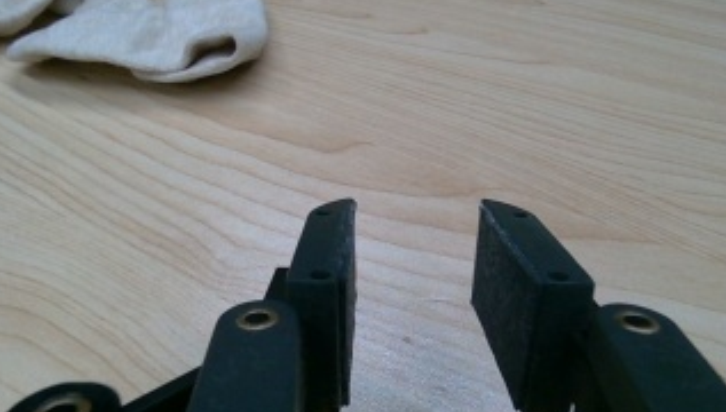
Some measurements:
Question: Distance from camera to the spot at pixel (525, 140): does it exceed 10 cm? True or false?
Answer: True.

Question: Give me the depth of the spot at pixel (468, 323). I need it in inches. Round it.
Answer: It's about 6 in away.

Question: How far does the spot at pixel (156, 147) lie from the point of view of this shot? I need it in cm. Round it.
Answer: 20 cm.

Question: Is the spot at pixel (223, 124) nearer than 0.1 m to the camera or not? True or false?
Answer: False.

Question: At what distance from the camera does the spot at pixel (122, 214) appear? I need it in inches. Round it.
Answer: I'd say 7 in.

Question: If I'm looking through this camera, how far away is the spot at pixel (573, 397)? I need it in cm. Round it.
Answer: Roughly 7 cm from the viewpoint.

